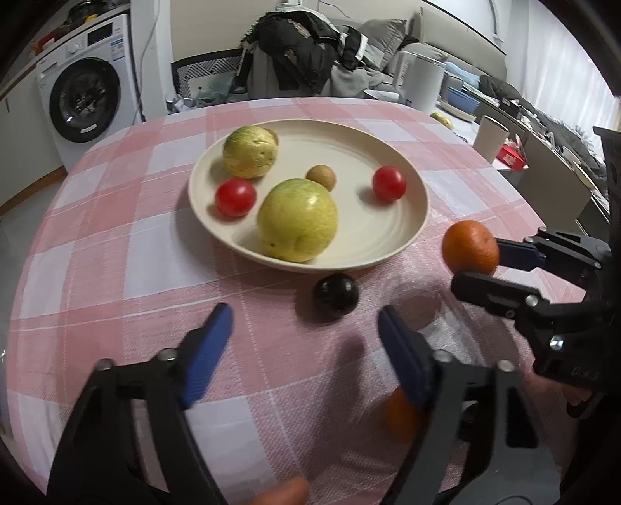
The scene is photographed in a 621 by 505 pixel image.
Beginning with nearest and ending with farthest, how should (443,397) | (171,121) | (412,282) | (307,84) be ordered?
(443,397) → (412,282) → (171,121) → (307,84)

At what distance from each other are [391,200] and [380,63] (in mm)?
1469

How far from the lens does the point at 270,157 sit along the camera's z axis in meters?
0.185

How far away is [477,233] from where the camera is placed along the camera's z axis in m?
0.113

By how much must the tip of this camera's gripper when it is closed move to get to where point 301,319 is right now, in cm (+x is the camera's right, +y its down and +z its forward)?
(-0.1, 1.0, 0.7)

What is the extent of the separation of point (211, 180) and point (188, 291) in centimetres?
10.1

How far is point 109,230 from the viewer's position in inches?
6.51

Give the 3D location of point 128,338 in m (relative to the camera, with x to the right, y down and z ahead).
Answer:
(-0.112, 0.061, 0.114)

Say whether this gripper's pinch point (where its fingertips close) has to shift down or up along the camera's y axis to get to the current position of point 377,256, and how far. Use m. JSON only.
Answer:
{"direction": "up", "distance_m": 0.026}

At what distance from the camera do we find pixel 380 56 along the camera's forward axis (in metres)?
1.044

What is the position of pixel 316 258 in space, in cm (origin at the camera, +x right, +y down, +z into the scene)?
(0.9, 1.0, 15.9)

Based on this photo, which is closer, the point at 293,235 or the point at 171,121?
the point at 293,235

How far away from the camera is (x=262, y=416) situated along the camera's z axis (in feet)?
0.324

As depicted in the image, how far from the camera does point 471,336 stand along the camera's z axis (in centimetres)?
13.0

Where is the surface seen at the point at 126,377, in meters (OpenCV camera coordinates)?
(-0.062, 0.047, 0.056)

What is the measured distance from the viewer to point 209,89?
133.2cm

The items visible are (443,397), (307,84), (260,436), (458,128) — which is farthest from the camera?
(307,84)

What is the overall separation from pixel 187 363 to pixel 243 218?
12.5 cm

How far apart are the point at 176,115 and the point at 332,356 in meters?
0.418

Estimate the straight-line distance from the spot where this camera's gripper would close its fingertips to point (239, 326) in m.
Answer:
0.040

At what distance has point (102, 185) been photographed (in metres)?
0.205

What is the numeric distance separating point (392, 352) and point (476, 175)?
12.78 inches

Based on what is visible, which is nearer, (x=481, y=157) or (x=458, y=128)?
(x=481, y=157)

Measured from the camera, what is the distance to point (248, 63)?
105.5cm

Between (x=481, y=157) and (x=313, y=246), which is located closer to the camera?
(x=313, y=246)

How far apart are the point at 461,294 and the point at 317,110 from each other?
34.3 cm

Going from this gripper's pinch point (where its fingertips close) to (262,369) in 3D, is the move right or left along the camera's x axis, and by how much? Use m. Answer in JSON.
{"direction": "left", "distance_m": 0.022}
